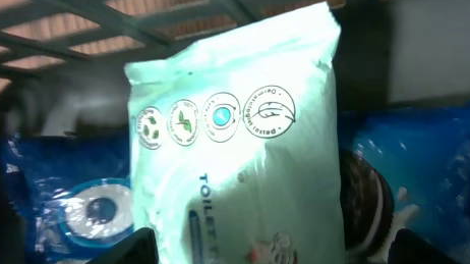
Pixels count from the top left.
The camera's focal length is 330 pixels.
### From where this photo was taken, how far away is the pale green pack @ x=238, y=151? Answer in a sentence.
I'd say 3.3 inches.

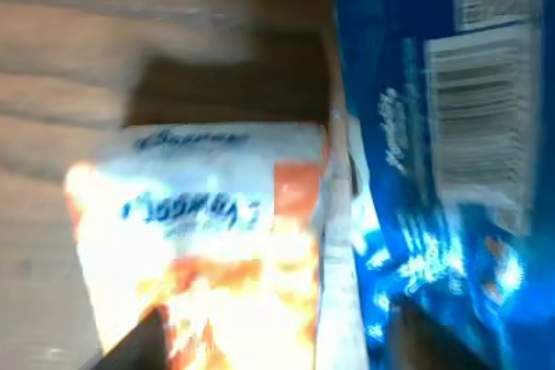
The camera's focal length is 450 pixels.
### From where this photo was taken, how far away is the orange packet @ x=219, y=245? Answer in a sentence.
I'd say 3.6 inches.

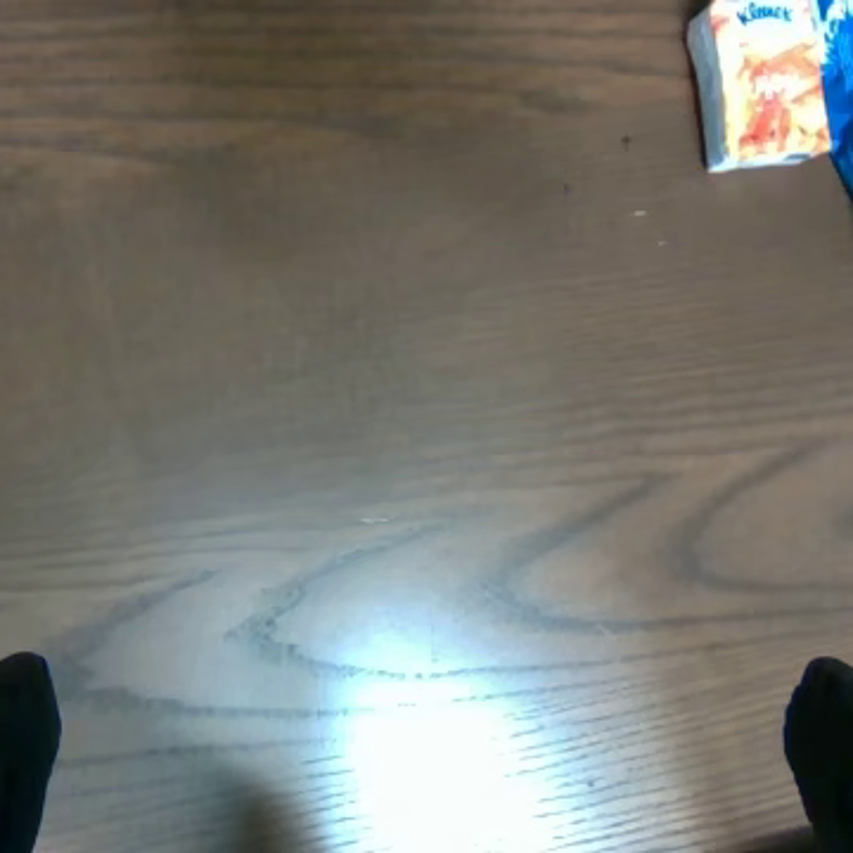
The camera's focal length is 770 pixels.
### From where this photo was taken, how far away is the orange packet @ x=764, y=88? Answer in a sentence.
I'd say 14.0 inches.

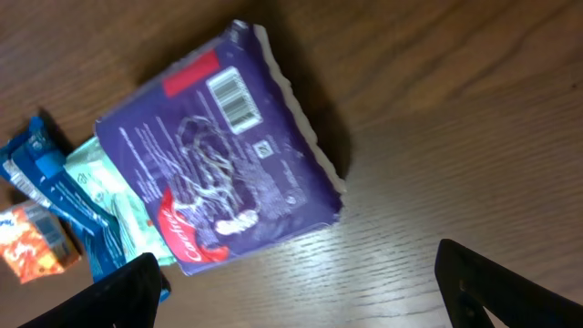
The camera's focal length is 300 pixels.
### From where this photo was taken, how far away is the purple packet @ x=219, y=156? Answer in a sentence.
I'd say 6.8 inches.

